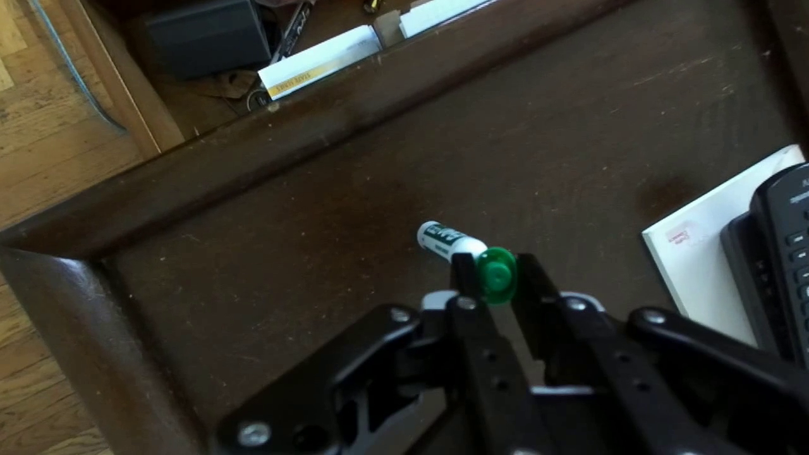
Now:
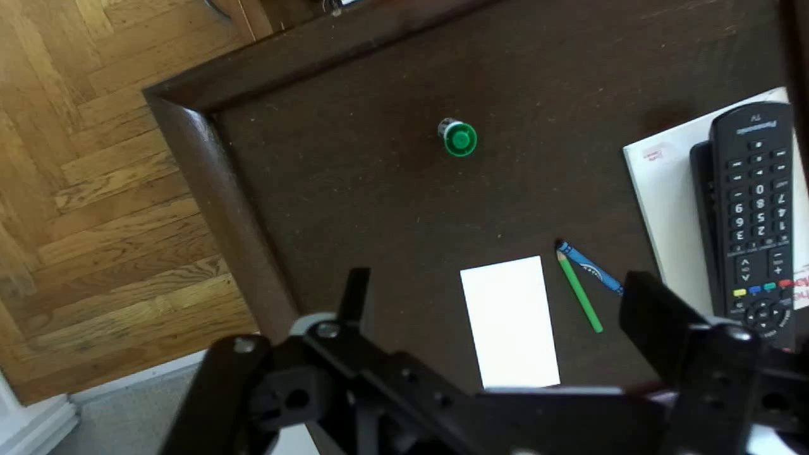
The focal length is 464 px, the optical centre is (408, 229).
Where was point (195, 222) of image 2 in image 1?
hidden
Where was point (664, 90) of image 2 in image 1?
[673, 161]
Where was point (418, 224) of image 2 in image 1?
hidden
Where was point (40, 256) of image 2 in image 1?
out of view
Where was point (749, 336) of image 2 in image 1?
on the gripper
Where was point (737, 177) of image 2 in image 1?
[801, 254]
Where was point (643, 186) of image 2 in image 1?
[674, 274]
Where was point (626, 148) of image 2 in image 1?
[645, 232]
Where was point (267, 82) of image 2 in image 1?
[180, 206]
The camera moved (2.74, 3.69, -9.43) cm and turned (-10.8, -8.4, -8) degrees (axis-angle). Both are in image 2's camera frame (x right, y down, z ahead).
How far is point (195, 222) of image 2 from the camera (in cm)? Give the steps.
Same point in image 1: hidden, so can't triangulate
Depth by eye ≈ 111.6 cm
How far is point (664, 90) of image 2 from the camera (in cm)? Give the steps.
Same point in image 1: (673, 161)
Lens distortion: small
With the camera's turn undone = (673, 161) rotated by (10.8, 8.4, 8) degrees = (801, 105)
Parallax in x = 801 − 664 = 137 px
Pixels from centre = 801 − 408 = 393 px
Depth = (focal length × move right − pixels from centre × move ahead) / parallax = (464 × 2.74 − 393 × (-9.43)) / 137 = (1271.36 − (-3705.99)) / 137 = 4977.35 / 137 = 36.3 cm
